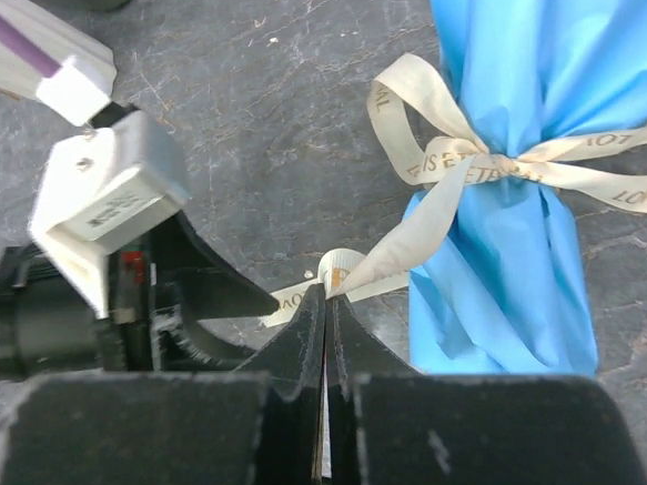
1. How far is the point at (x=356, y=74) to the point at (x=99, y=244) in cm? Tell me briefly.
About 24.6 centimetres.
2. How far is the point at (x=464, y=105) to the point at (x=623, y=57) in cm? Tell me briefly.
About 7.9 centimetres.
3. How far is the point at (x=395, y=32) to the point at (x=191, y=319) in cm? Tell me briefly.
About 26.2 centimetres.
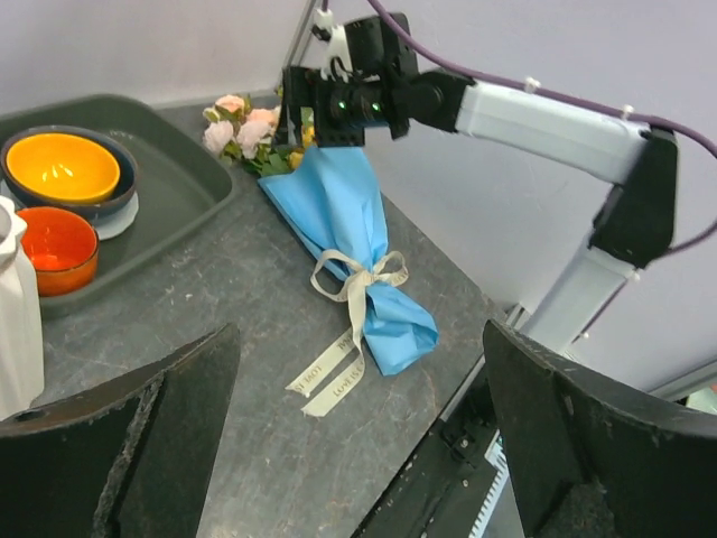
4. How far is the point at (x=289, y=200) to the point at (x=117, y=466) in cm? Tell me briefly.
About 65.7 centimetres.
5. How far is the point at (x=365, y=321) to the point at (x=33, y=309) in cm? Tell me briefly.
About 40.9 centimetres.
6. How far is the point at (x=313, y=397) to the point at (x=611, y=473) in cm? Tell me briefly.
About 53.2 centimetres.
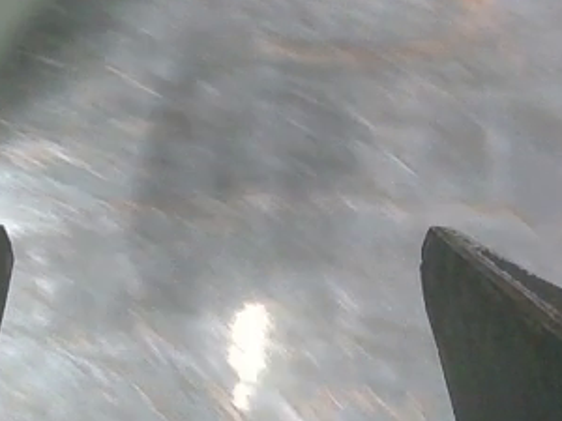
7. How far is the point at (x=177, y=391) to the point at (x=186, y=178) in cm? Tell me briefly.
About 6.8 centimetres.
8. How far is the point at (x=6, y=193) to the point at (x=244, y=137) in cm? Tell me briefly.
About 7.6 centimetres.
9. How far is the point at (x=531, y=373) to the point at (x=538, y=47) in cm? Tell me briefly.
About 16.9 centimetres.
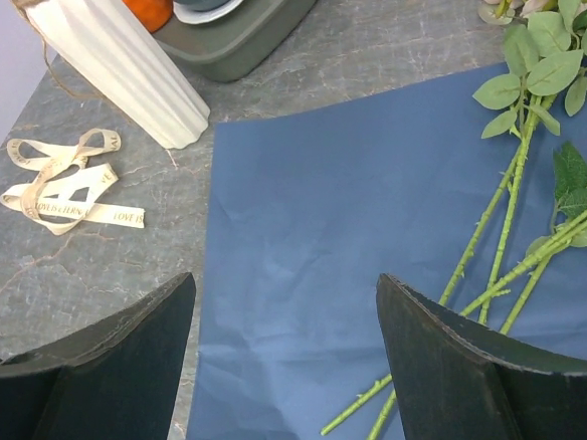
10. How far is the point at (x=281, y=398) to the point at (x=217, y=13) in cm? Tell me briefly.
About 51.0 centimetres.
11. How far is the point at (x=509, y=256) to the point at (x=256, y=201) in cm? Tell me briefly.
About 24.9 centimetres.
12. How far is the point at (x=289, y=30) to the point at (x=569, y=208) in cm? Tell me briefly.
About 38.3 centimetres.
